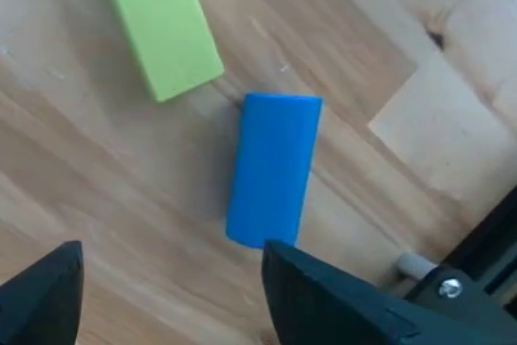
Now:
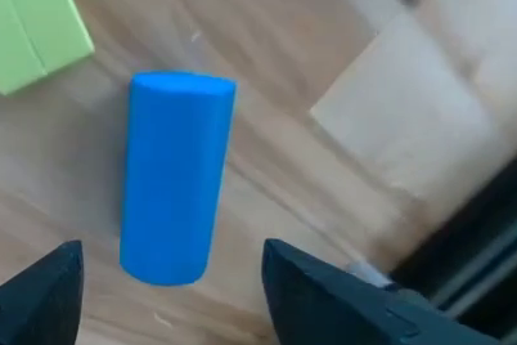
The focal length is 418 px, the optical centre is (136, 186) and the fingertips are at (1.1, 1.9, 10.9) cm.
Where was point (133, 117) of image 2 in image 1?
[244, 124]
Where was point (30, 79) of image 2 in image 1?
[180, 90]
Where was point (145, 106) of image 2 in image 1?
[256, 114]
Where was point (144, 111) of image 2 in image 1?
[254, 118]
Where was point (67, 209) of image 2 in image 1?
[185, 196]
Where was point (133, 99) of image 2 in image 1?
[246, 110]
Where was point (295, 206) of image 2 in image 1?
[355, 202]
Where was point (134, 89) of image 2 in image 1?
[247, 102]
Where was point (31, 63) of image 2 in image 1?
[183, 80]
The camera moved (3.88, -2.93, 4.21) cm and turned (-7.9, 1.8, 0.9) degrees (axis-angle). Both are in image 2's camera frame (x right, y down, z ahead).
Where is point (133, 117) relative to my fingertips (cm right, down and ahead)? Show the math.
Match in image 1: (244, 124)
Lens distortion: small
With the camera's turn undone = (244, 124) rotated by (7.9, -1.8, -0.9) degrees = (232, 63)
Disparity in x = 232 - 133 = 99 px
Pixels from centre = 232 - 136 = 96 px
Depth = (focal length * move right - pixels from centre * move ahead) / disparity = (418 * 3.88 - 96 * 4.21) / 99 = (1621.84 - 404.16) / 99 = 1217.68 / 99 = 12.3 cm
Right of the camera = (x - centre x) * depth / focal length = (133 - 136) * 12.3 / 418 = -0.1 cm
Down from the camera = (y - centre y) * depth / focal length = (117 - 186) * 12.3 / 418 = -2.0 cm
From the fingertips = (right, down, depth) - fingertips = (-0.1, -2.0, 12.3) - (1.1, 1.9, 10.9) = (-1.2, -3.9, 1.4) cm
If I closed now, would that point be between the fingertips? no
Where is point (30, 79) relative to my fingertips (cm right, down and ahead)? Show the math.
Match in image 1: (180, 90)
Lens distortion: small
With the camera's turn undone = (180, 90) rotated by (7.9, -1.8, -0.9) degrees = (166, 27)
Disparity in x = 166 - 30 = 136 px
Pixels from centre = 166 - 136 = 30 px
Depth = (focal length * move right - pixels from centre * move ahead) / disparity = (418 * 3.88 - 30 * 4.21) / 136 = (1621.84 - 126.3) / 136 = 1495.54 / 136 = 11.0 cm
Right of the camera = (x - centre x) * depth / focal length = (30 - 136) * 11.0 / 418 = -2.8 cm
Down from the camera = (y - centre y) * depth / focal length = (79 - 186) * 11.0 / 418 = -2.8 cm
From the fingertips = (right, down, depth) - fingertips = (-2.8, -2.8, 11.0) - (1.1, 1.9, 10.9) = (-3.9, -4.7, 0.1) cm
If I closed now, would that point be between the fingertips? no
